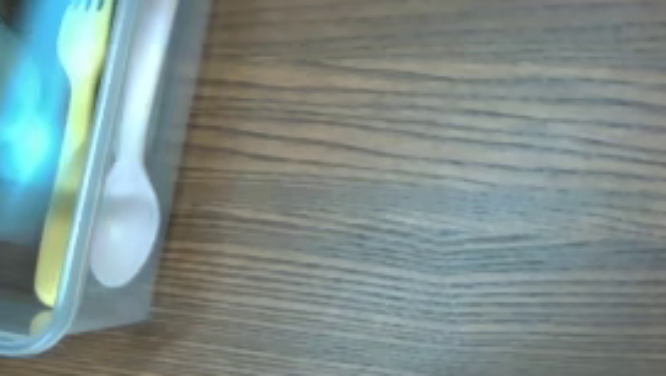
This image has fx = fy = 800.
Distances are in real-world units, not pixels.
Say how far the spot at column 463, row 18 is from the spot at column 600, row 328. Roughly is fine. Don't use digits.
one hundred forty-three millimetres
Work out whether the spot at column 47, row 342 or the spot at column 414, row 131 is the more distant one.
the spot at column 414, row 131
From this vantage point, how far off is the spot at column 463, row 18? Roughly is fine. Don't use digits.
three hundred fifty-four millimetres
